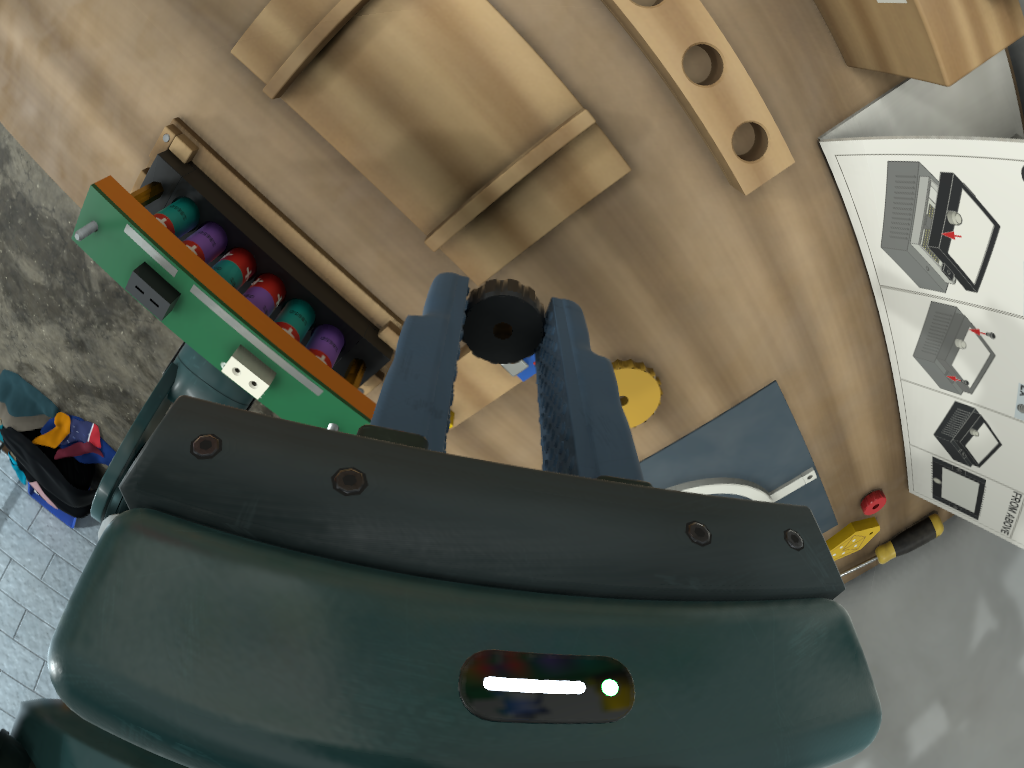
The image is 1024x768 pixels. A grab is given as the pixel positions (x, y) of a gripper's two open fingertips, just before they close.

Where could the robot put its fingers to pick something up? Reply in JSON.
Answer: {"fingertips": [[484, 155], [525, 200]]}

